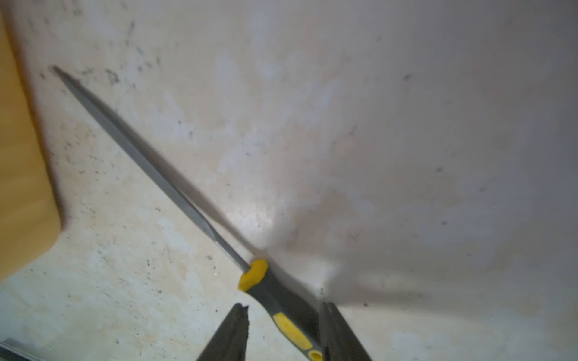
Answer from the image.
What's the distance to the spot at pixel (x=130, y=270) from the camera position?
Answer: Around 5.3 inches.
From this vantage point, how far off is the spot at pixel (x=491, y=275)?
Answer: The depth is 2.9 inches.
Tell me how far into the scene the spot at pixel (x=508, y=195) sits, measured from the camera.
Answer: The depth is 2.5 inches.
